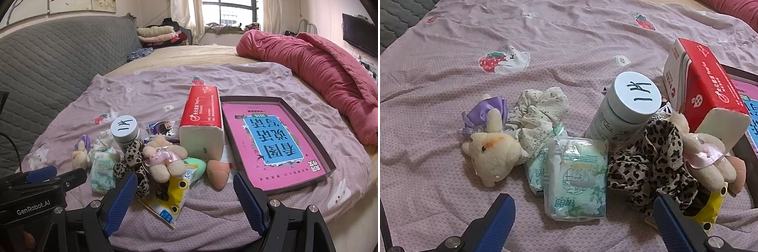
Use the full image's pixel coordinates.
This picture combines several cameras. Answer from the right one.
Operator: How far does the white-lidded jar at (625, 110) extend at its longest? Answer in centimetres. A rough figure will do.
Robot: The overall length of the white-lidded jar at (625, 110) works out to 8 centimetres.
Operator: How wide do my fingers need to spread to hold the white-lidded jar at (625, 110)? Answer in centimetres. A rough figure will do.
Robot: Measured across, the white-lidded jar at (625, 110) comes to 5 centimetres.
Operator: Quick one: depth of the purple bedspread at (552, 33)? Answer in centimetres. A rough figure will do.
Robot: From where the picture was taken, the purple bedspread at (552, 33) is about 45 centimetres away.
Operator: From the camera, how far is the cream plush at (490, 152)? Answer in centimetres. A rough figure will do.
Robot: From where the picture was taken, the cream plush at (490, 152) is about 20 centimetres away.
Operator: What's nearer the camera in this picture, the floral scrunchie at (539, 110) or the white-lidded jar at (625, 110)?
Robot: The nearer to the camera, of the floral scrunchie at (539, 110) and the white-lidded jar at (625, 110), is the white-lidded jar.
